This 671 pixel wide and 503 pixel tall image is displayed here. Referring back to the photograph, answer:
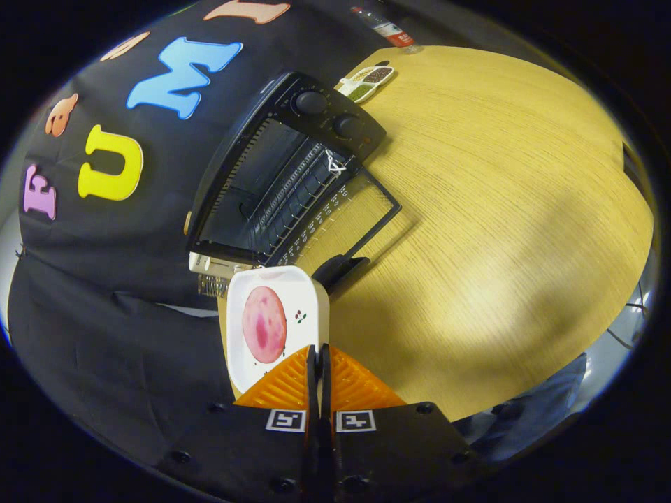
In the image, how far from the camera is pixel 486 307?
0.559ft

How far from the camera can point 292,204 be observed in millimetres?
355

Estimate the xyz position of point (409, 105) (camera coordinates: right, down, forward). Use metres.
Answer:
(0.118, -0.264, 0.276)

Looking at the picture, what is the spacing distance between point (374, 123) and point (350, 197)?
0.131 metres

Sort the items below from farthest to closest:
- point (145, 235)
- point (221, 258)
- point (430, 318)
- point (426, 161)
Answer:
point (145, 235) > point (221, 258) > point (426, 161) > point (430, 318)

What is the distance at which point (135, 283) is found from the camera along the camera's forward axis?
0.772 meters

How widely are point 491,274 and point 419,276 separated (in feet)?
0.256

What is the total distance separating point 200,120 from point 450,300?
0.780 metres

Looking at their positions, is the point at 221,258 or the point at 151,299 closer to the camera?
the point at 221,258

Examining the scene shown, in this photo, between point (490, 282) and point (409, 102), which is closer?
point (490, 282)

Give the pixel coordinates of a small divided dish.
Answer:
[366,82]

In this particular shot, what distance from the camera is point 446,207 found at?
0.734ft

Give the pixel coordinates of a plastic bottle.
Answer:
(386,28)

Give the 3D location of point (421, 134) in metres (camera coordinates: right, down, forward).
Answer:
(0.119, -0.184, 0.258)

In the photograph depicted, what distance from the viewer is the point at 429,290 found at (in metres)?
0.218

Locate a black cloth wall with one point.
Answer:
[103, 314]

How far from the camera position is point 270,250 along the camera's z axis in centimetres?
38.2

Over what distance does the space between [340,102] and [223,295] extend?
0.665m

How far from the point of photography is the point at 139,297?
0.806 m

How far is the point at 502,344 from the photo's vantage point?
0.486 ft
